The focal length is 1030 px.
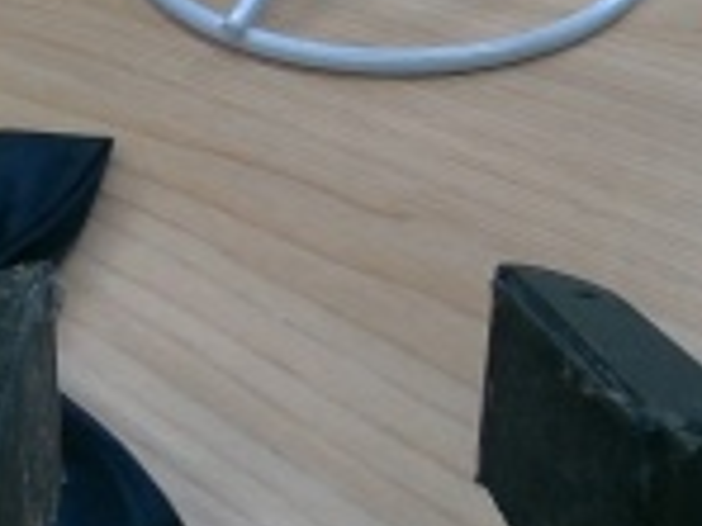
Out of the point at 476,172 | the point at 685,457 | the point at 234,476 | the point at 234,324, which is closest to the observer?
the point at 685,457

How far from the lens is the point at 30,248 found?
0.18 m

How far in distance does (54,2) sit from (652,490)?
214 mm

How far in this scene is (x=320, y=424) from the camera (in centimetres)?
16.7

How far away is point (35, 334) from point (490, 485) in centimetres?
5.1

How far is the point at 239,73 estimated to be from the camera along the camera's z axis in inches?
9.06

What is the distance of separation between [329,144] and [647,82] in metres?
0.07

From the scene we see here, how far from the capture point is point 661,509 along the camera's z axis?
0.07 metres

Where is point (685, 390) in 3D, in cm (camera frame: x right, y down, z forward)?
(2.4, 1.0, 8.1)

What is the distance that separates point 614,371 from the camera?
83mm

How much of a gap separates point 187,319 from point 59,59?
0.09m

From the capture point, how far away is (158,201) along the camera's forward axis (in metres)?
0.20

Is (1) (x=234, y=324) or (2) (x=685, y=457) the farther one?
(1) (x=234, y=324)

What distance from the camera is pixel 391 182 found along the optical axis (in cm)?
20.7

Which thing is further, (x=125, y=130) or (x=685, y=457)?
(x=125, y=130)

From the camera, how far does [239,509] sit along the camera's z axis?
156mm

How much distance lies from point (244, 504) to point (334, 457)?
16 mm

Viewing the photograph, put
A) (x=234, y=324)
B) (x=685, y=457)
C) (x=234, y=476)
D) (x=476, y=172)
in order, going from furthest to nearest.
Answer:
(x=476, y=172) > (x=234, y=324) > (x=234, y=476) > (x=685, y=457)

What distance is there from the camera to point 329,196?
204 mm

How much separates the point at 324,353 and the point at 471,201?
0.154 feet

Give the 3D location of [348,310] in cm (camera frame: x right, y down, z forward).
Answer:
(-0.1, 0.8, 18.4)

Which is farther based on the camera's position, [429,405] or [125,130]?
[125,130]

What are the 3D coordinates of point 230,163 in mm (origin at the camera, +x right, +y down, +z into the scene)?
(-25, -20, 209)
